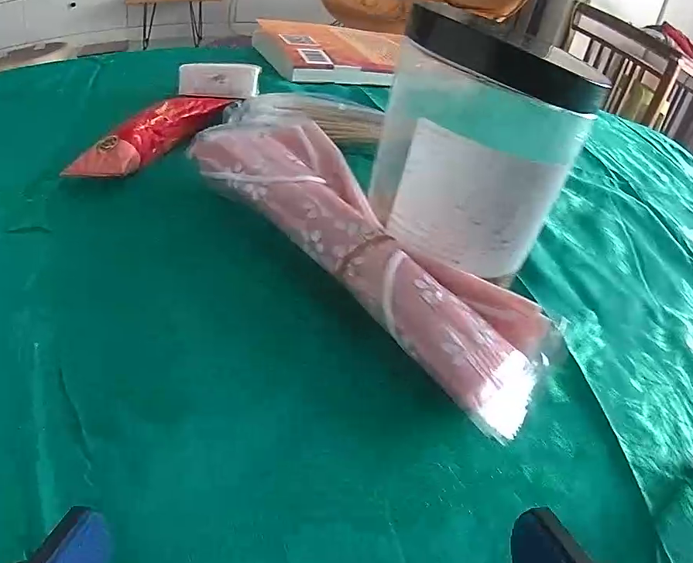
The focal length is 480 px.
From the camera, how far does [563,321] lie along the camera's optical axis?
0.204 m

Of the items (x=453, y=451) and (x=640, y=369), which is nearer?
(x=453, y=451)

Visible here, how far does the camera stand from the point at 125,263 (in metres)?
0.175

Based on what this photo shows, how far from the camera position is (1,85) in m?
0.330

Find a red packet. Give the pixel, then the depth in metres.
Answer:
[147,136], 0.222 metres

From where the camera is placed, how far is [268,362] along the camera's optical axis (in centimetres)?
15.2

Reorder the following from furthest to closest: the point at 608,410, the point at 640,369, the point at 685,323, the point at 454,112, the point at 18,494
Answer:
the point at 685,323 > the point at 640,369 > the point at 608,410 > the point at 454,112 > the point at 18,494

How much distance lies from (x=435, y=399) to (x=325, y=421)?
0.129ft

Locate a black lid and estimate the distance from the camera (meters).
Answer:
[508, 58], 0.128 meters

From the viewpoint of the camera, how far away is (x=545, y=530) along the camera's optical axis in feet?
0.268

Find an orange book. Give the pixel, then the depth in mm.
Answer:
(341, 51), 412 mm

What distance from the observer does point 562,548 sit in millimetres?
75

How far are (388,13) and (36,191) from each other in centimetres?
189.3

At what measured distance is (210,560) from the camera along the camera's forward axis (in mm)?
101

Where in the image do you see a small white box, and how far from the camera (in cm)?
[221,78], 28.4 cm

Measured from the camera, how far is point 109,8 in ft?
6.715

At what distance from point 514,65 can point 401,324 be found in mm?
89

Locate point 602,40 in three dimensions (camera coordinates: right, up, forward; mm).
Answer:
(1219, 1215, 1870)

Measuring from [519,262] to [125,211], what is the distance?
0.554 feet

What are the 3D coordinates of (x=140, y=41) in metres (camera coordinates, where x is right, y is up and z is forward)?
(-1.045, 1.346, 2.190)

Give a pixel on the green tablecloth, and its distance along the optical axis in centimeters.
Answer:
(263, 430), 13.3 centimeters

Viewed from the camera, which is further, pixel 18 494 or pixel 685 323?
pixel 685 323
